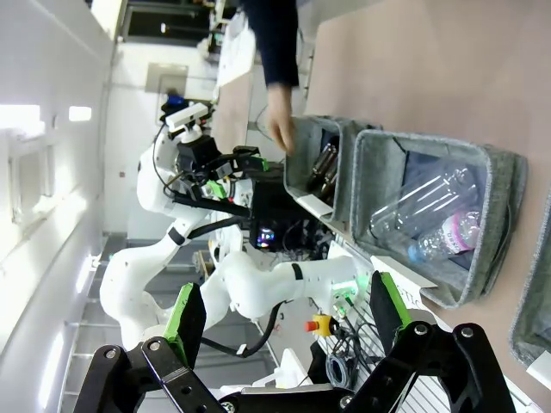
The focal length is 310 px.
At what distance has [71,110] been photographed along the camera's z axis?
2857 mm

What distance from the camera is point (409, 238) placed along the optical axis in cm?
50.8

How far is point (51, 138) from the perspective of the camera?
96.04 inches

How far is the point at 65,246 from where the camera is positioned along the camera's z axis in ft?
9.56

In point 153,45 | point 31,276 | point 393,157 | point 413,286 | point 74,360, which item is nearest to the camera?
point 413,286

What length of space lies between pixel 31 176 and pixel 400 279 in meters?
2.87

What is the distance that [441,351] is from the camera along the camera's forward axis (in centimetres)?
8.5

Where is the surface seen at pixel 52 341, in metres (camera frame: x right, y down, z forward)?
(-2.214, 1.252, 2.277)

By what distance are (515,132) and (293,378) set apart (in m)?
1.02

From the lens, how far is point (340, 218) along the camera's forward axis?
62.3 centimetres

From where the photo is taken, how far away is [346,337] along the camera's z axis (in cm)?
87.9

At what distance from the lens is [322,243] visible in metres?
2.32

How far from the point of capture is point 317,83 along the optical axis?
0.86m

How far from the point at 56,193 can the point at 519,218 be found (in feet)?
11.58

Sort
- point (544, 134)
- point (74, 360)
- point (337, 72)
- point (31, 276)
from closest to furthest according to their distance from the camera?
1. point (544, 134)
2. point (337, 72)
3. point (31, 276)
4. point (74, 360)

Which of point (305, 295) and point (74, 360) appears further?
point (74, 360)

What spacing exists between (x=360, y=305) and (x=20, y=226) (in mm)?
2544

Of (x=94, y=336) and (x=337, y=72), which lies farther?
(x=94, y=336)

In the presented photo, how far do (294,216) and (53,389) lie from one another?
2.73m

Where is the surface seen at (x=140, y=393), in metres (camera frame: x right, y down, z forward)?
(-0.049, 0.064, 0.089)

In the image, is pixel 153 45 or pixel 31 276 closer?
pixel 31 276

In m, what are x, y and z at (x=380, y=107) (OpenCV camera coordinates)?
(0.208, -0.215, 0.597)

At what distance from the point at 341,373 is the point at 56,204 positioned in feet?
10.37
